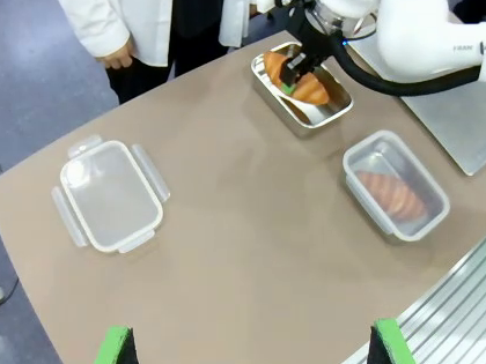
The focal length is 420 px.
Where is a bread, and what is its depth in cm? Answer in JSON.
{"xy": [394, 194], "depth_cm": 71.5}
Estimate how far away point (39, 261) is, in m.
0.628
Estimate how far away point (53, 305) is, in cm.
60.7
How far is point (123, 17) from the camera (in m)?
0.713
